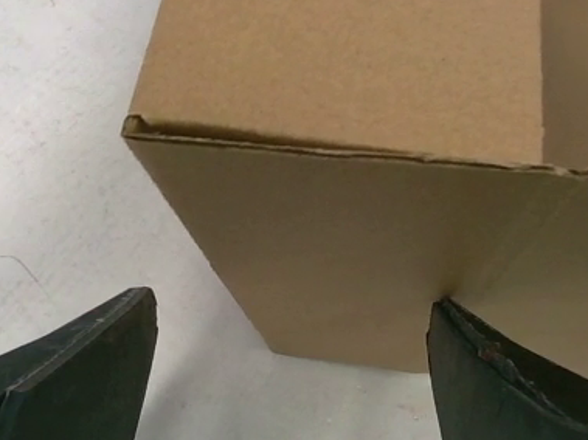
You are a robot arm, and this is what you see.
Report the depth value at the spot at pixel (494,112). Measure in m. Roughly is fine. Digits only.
0.10
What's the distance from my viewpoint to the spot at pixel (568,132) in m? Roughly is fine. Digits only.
0.33
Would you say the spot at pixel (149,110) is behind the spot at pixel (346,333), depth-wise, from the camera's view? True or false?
false
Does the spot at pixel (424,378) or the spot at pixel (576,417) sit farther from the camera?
spot at pixel (424,378)
